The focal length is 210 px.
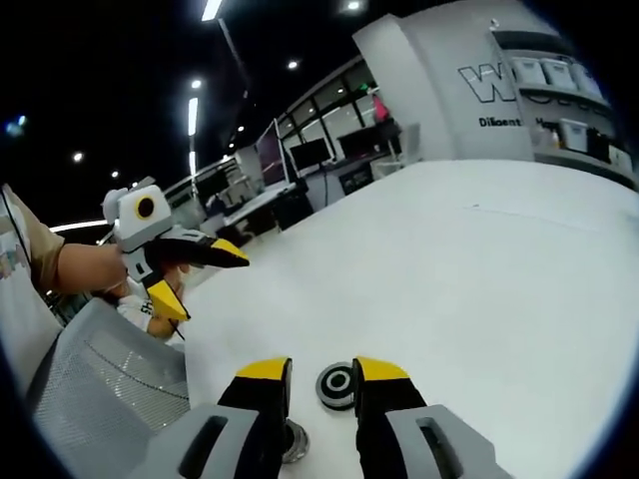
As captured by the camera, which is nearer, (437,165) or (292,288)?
(292,288)

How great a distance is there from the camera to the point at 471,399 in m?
0.101

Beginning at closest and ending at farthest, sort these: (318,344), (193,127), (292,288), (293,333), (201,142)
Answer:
(318,344) → (293,333) → (292,288) → (193,127) → (201,142)

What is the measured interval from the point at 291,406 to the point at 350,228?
393mm

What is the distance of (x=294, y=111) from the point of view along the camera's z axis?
355.0 cm

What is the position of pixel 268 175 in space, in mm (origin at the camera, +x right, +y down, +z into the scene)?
(-218, -320, 798)

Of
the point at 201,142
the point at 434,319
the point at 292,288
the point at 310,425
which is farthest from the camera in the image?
the point at 201,142

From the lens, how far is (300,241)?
1.691 ft

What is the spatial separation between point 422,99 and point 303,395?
2.259 meters

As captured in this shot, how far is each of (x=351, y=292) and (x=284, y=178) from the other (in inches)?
19.88

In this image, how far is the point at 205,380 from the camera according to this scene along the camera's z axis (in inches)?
8.14

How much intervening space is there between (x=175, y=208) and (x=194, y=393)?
464.6cm

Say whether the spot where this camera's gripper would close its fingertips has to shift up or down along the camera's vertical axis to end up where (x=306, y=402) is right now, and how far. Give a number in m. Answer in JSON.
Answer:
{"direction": "down", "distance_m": 0.072}

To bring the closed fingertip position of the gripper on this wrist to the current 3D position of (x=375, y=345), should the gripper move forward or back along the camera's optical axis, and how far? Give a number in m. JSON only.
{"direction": "forward", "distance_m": 0.065}

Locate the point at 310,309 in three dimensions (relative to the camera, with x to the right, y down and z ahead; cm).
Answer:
(-1.6, 7.5, 27.6)

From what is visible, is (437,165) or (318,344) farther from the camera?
(437,165)

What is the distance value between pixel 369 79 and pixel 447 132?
1.714 m

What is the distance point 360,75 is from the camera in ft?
7.508

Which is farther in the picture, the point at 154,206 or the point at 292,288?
the point at 292,288

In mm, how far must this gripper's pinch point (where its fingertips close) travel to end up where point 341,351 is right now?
84

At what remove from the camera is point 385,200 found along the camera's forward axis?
1.883ft

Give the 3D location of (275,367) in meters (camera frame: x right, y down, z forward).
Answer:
(-0.022, 0.055, 0.090)

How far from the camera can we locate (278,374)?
0.275 feet

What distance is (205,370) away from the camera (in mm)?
224

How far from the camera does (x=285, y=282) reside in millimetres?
364

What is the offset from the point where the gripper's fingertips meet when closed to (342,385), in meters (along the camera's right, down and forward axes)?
(0.013, 0.042, 0.018)

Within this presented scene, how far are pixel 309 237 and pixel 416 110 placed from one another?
193.3cm
